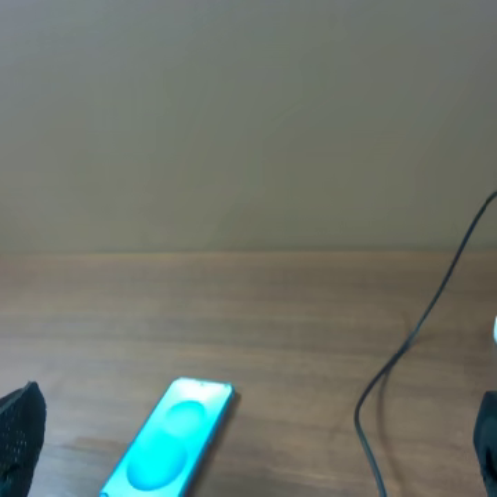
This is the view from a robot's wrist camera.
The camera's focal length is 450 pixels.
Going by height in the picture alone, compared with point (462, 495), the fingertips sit higher.
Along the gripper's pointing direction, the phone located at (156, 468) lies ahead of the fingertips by 182 millimeters.
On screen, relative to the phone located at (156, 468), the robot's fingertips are higher.
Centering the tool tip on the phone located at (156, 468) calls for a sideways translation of 86 millimeters to the left.
